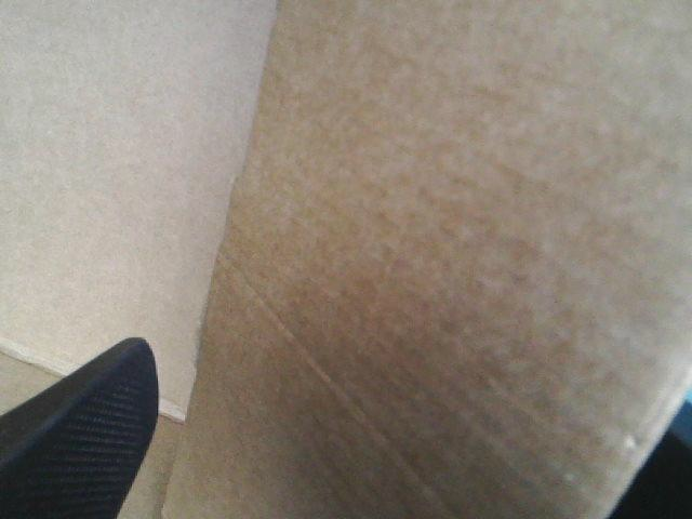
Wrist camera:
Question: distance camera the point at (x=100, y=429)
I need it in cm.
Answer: about 9.7 cm

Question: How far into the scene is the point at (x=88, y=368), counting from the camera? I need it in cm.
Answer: about 10.3 cm

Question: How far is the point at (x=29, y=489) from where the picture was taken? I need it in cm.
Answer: about 7.7 cm

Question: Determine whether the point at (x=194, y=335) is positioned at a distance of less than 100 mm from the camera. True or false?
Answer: false

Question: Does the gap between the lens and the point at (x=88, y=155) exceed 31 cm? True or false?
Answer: false

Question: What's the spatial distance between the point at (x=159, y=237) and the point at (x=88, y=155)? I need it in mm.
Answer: about 40 mm

